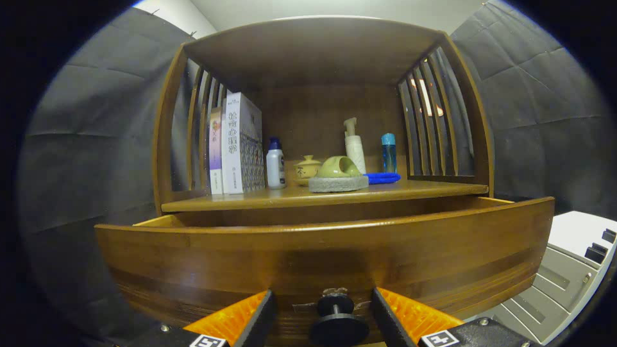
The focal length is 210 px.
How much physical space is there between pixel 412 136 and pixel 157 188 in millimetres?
618

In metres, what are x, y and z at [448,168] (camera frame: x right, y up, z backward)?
(0.289, 0.024, -0.368)

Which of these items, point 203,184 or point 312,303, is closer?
point 312,303

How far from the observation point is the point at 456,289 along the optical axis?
125mm

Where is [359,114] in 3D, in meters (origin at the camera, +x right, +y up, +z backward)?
(0.151, 0.210, -0.605)

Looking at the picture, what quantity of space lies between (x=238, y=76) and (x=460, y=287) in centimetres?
66.1

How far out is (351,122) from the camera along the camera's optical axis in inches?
20.77

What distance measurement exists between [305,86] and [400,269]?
2.073ft

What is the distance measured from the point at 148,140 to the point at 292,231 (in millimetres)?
939

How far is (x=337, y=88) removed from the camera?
611 millimetres

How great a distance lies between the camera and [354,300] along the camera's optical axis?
12.9 cm

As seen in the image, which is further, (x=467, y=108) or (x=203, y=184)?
(x=203, y=184)

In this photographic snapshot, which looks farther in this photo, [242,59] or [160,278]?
[242,59]

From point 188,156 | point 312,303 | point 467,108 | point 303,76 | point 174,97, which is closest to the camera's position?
point 312,303

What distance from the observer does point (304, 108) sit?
2.006ft

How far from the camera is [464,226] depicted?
12.7cm

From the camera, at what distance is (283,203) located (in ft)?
0.834

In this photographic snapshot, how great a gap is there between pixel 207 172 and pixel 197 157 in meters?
0.047

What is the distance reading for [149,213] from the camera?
2.168 feet

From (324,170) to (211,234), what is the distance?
19.8 centimetres

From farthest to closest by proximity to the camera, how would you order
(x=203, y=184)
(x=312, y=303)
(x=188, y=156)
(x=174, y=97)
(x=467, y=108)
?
(x=203, y=184), (x=188, y=156), (x=174, y=97), (x=467, y=108), (x=312, y=303)

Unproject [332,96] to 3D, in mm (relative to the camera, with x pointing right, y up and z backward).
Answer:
(70, 277, -610)

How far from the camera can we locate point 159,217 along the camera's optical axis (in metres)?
0.257
